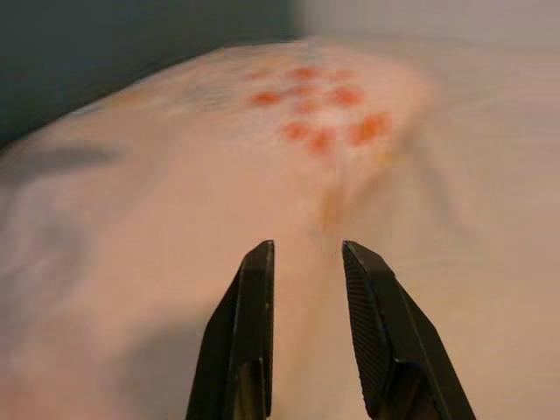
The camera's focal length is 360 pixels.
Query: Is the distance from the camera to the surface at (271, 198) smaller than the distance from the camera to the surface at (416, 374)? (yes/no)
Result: no
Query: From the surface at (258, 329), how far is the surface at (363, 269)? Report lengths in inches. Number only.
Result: 1.3
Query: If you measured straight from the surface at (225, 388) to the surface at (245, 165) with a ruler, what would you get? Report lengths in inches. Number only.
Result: 9.8
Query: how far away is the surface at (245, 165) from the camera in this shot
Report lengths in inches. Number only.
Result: 11.9
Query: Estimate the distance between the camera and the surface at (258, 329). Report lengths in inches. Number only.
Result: 2.9
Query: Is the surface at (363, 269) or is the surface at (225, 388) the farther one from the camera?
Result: surface at (363, 269)
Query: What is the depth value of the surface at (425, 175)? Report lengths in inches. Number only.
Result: 17.8
